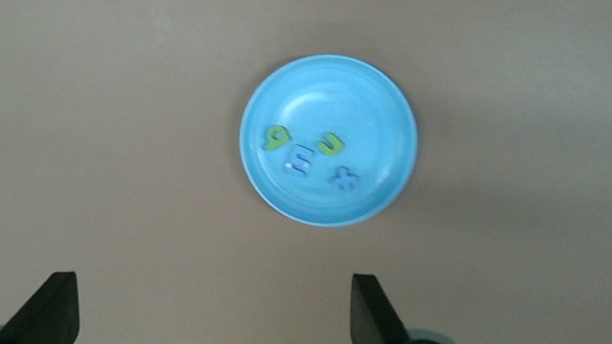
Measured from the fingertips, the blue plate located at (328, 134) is 16.0 inches away.
